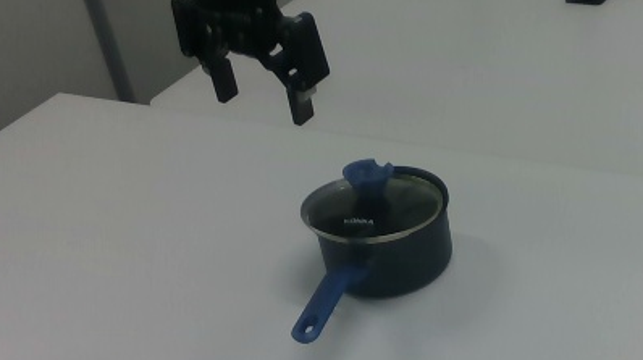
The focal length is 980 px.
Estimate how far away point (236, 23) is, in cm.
83.1
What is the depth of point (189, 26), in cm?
87.1
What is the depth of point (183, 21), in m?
0.868
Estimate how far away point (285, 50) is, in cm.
84.9
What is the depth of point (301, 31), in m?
0.805
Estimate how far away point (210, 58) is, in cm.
87.8
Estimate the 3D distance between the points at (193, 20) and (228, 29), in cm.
4.5
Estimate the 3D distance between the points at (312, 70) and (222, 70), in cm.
11.3
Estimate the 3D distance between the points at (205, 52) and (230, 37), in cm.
4.2
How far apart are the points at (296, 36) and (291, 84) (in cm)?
5.1
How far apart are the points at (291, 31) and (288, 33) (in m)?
0.003
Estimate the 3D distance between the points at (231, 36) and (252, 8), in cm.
4.6
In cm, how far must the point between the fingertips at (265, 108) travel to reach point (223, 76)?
5.0
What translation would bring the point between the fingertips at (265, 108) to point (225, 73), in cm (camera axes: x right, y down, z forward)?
-3.8, -3.3, 0.6
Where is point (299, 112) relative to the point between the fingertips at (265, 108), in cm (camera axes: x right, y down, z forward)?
3.6, 0.6, -3.6
